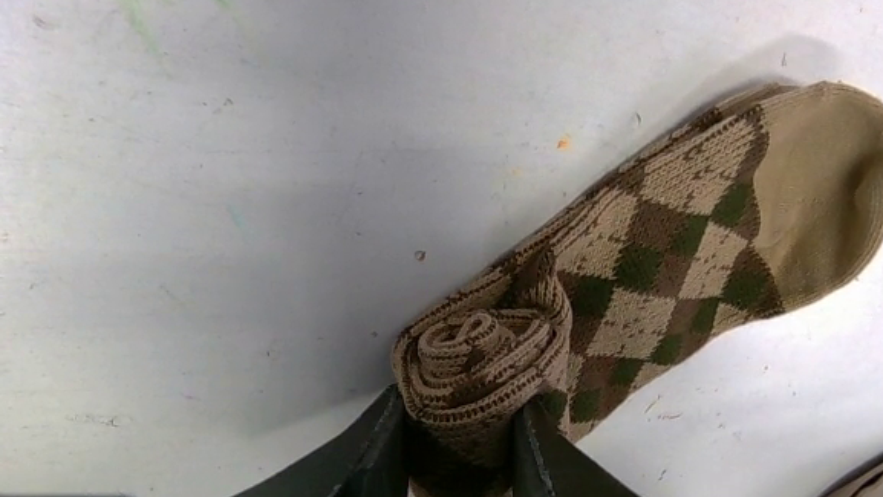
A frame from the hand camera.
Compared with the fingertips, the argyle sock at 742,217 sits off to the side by 7.6 centimetres right.
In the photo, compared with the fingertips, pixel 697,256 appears higher.
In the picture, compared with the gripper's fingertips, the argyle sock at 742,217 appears higher.
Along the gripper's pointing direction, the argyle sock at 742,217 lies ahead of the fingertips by 4.8 centimetres.
